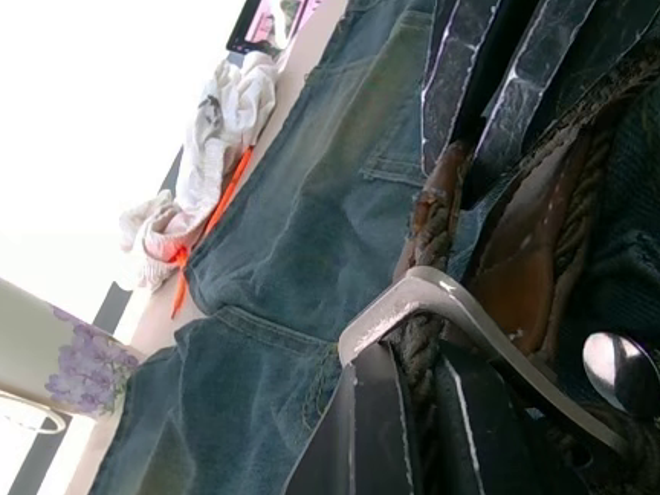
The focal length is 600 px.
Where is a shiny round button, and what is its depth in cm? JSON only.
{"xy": [622, 373], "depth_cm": 10.3}
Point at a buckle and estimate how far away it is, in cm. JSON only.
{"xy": [465, 320], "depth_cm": 8.9}
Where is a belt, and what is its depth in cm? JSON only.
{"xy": [535, 248], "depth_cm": 10.3}
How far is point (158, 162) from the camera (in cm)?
83.9
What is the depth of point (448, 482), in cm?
6.6
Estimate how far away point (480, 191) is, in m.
0.10
